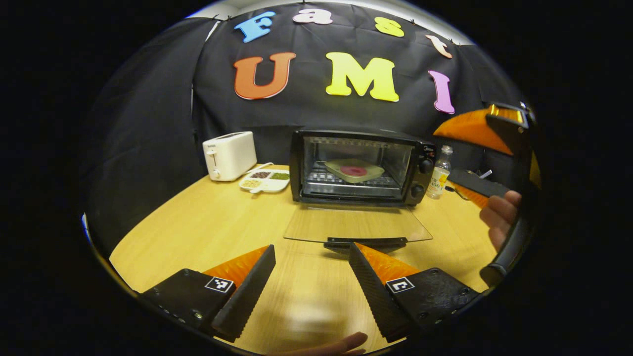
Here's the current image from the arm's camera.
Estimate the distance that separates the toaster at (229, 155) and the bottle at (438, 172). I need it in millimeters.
approx. 657 mm
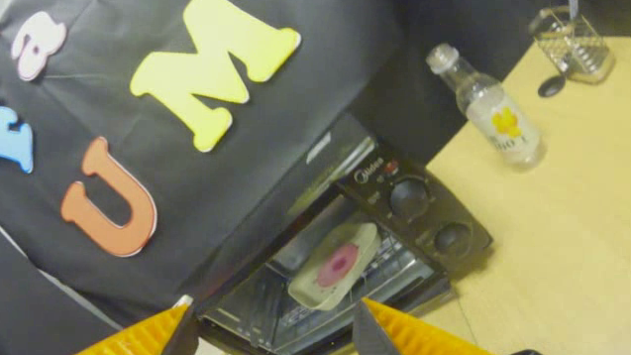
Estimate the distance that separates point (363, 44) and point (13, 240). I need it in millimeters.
approx. 1148 mm
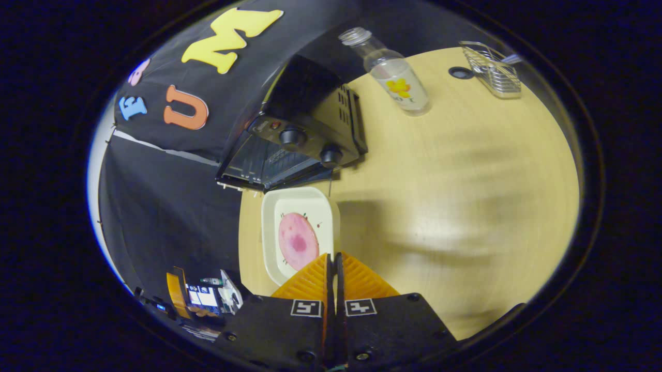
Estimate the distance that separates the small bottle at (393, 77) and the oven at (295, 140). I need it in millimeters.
approx. 167 mm
